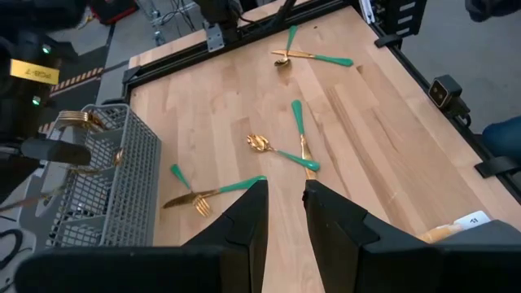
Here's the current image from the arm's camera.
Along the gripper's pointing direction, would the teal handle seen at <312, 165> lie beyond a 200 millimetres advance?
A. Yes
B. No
A.
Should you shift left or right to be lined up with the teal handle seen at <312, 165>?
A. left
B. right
B.
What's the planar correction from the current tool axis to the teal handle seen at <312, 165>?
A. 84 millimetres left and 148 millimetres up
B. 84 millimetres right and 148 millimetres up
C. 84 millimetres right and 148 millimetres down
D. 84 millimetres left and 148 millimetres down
C.
